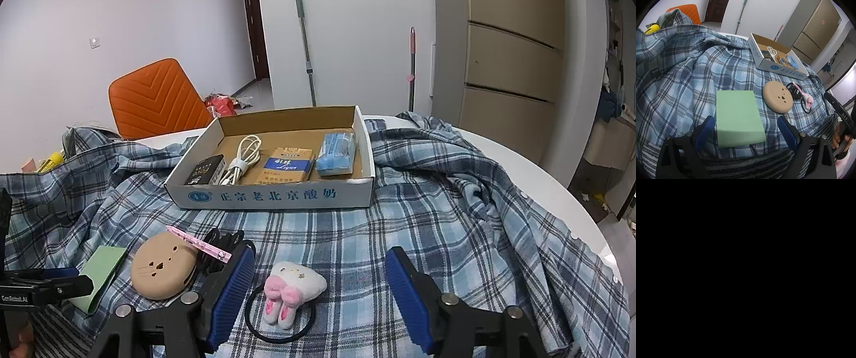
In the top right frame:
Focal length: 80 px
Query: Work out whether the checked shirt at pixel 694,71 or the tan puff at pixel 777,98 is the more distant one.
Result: the tan puff
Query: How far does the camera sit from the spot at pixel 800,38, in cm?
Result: approximately 71 centimeters
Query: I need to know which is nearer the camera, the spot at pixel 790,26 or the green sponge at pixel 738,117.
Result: the green sponge at pixel 738,117
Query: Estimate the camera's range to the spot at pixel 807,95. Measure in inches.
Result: approximately 9 inches
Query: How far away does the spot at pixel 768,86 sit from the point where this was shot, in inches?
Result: approximately 7 inches
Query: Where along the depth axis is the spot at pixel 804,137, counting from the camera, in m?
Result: approximately 0.06 meters
